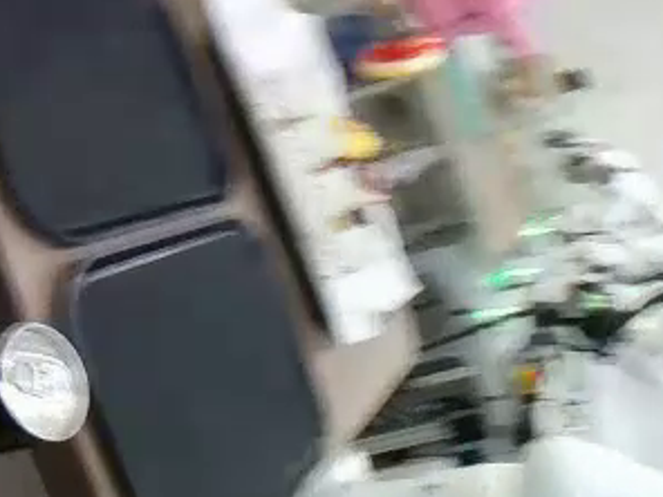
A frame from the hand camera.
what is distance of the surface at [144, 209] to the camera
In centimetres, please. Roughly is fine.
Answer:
67 centimetres, roughly.
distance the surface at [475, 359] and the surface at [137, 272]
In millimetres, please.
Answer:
It's about 2539 millimetres.
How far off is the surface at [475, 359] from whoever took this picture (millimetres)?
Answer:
About 3037 millimetres.
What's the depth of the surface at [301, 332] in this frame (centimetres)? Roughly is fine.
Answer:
It's roughly 86 centimetres from the lens.
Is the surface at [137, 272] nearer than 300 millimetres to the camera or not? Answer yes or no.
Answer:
no
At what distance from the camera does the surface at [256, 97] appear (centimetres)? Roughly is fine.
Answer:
Roughly 84 centimetres from the viewpoint.
